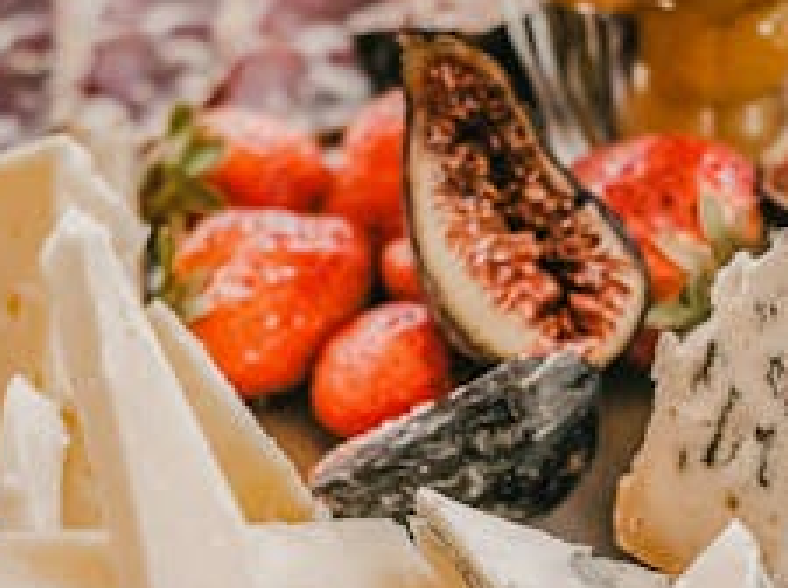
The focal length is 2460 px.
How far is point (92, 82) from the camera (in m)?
0.432
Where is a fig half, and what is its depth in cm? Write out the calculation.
Location: (506, 218)
Endpoints: (408, 33), (593, 365)
Apparent size = sqrt((593 - 408)^2 + (365 - 33)^2) = 380 px
Real size ≈ 5.4 cm
Depth = focal length * real size / apparent size = 2460 * 5.4 / 380 = 35.0 cm
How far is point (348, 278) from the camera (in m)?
0.362
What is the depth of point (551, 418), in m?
0.320
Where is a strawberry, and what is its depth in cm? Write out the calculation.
Location: (677, 218)
Endpoints: (663, 134), (691, 327)
Apparent size = sqrt((691 - 663)^2 + (327 - 134)^2) = 195 px
Real size ≈ 2.8 cm
Depth = focal length * real size / apparent size = 2460 * 2.8 / 195 = 35.3 cm
